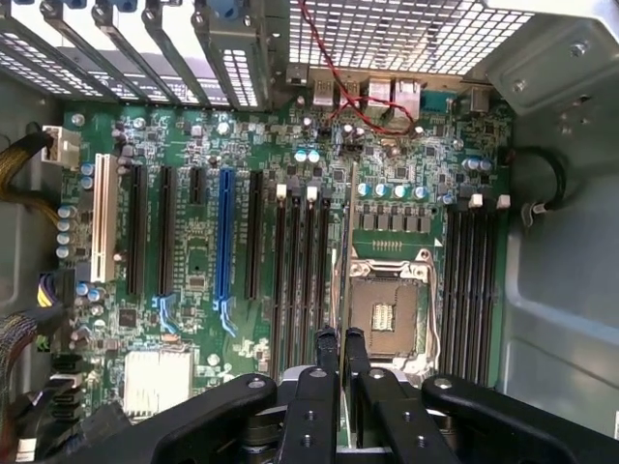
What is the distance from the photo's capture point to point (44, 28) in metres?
0.167

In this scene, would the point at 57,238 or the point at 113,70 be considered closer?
the point at 113,70

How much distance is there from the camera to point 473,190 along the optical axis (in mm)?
273

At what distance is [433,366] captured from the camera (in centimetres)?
27.7

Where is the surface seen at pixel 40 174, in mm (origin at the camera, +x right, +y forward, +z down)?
(-179, 250, -41)

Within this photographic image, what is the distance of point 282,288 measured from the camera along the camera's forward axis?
10.65 inches

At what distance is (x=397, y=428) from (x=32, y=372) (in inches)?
10.79

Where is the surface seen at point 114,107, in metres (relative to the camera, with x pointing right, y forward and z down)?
(-0.135, 0.263, -0.090)

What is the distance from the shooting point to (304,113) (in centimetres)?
27.1

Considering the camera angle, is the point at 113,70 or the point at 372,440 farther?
the point at 113,70

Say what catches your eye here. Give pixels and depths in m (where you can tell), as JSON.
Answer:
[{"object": "empty CPU socket", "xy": [383, 314], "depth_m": 0.276}, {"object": "ram", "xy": [345, 243]}, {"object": "green motherboard", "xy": [192, 243], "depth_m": 0.269}]

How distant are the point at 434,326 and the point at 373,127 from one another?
149mm

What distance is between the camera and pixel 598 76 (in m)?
0.169

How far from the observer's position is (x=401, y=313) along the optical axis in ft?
0.907

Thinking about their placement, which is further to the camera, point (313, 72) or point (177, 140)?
point (177, 140)

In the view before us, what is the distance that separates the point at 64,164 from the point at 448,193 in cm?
26.5

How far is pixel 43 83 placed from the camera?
22.9cm

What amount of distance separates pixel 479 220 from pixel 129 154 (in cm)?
25.2
